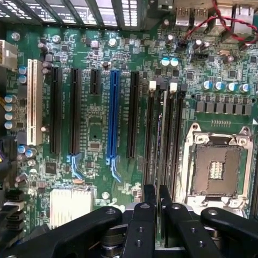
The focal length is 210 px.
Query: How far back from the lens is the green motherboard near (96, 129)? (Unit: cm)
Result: 23.2 cm
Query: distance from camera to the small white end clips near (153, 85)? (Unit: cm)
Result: 20.7 cm
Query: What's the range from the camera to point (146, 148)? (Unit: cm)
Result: 22.8 cm
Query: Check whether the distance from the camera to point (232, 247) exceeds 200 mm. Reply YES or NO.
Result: NO
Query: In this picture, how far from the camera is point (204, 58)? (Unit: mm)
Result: 213 mm
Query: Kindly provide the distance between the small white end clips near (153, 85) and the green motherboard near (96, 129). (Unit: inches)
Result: 3.0 in
